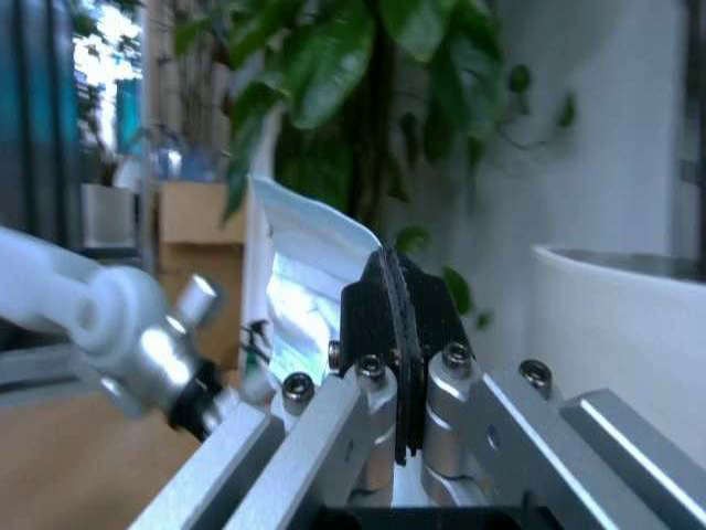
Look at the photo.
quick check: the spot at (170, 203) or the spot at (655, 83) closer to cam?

the spot at (655, 83)

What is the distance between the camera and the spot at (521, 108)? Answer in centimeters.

98.4 cm

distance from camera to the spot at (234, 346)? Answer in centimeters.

143.1 cm

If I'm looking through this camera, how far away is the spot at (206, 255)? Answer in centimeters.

134.5 cm

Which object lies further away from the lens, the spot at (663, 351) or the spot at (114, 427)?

the spot at (114, 427)

